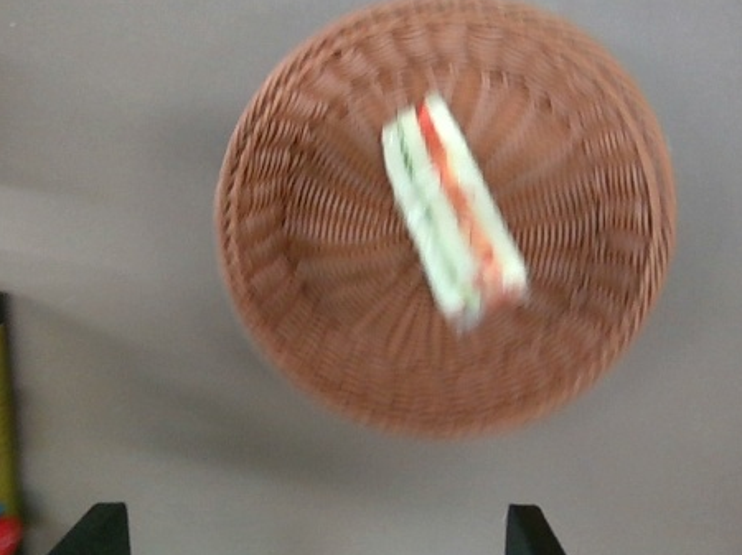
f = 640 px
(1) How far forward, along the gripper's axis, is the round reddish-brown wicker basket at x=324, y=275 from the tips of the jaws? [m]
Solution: about 0.32 meters
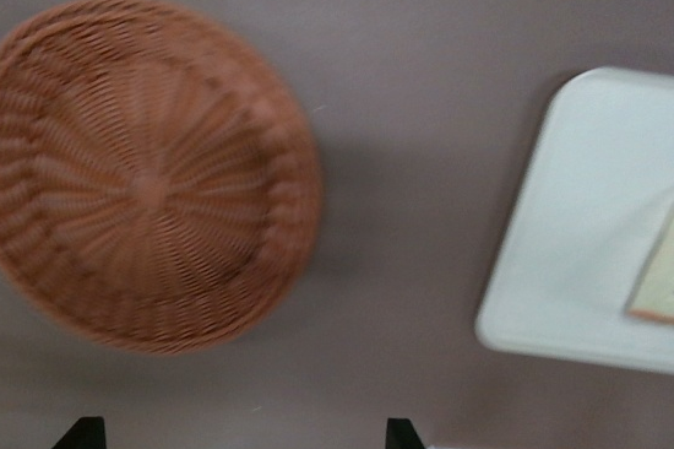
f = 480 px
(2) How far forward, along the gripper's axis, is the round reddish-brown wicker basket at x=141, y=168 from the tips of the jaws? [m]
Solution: about 0.28 meters
